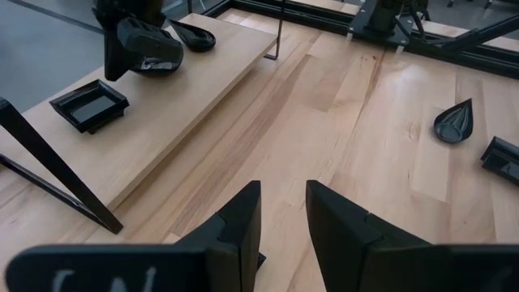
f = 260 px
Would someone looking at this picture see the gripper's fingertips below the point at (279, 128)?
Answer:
Yes.
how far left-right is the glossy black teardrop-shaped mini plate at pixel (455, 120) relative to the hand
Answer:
0.281 m right.
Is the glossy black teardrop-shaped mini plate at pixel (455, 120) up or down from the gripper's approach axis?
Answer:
Down.
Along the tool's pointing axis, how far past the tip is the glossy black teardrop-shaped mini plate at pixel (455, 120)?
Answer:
0.287 m.
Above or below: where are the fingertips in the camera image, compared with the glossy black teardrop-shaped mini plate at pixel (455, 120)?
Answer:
Below.
